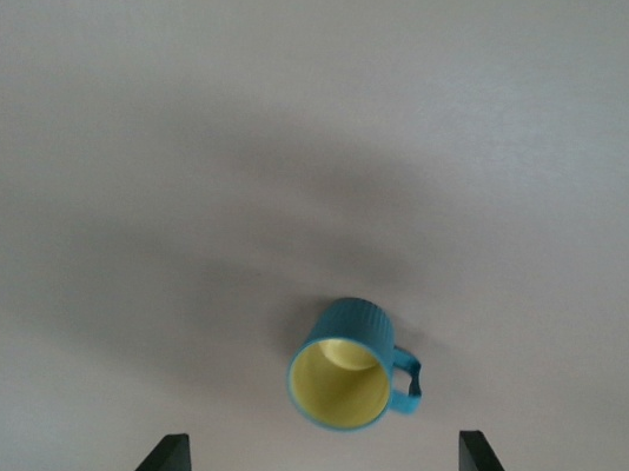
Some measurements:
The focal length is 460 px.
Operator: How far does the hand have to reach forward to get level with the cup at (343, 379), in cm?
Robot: ~25.3 centimeters
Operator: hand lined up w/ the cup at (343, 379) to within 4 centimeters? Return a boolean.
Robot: False
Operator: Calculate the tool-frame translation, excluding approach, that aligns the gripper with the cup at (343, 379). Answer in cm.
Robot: 0.2 centimeters right; 6.8 centimeters down
